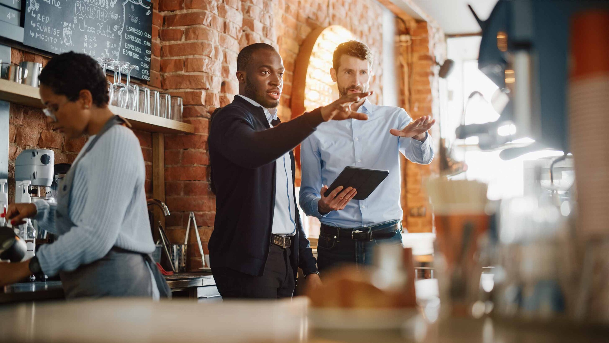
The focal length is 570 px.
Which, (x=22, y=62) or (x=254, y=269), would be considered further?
(x=22, y=62)

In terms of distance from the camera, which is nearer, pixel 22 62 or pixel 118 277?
pixel 118 277

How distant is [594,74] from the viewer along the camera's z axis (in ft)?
2.68

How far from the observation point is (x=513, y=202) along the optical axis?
34.9 inches

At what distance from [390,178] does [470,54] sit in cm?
539

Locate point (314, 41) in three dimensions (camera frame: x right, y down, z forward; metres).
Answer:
(0.08, -0.96, 4.20)

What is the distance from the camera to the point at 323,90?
14.2 feet

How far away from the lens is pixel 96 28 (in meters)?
2.78

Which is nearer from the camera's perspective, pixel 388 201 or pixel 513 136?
pixel 513 136

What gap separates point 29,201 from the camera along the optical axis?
2.24 metres

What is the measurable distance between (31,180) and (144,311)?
1.58 m

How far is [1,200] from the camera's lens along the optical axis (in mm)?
2129

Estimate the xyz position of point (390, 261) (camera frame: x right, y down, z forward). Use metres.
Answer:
(0.14, 0.14, 0.91)

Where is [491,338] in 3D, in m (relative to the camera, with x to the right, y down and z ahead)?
(0.24, 0.21, 0.73)

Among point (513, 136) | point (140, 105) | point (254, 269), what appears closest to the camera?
point (513, 136)

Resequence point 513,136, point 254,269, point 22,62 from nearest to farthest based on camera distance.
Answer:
point 513,136
point 254,269
point 22,62

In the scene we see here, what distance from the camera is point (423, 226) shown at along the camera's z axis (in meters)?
6.20

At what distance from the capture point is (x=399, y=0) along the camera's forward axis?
579cm

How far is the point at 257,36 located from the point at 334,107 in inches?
78.5

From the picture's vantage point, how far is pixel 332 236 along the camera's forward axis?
2.26 metres

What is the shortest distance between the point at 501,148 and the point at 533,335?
0.67 m

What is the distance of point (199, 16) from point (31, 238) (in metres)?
1.47

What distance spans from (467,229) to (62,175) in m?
2.09
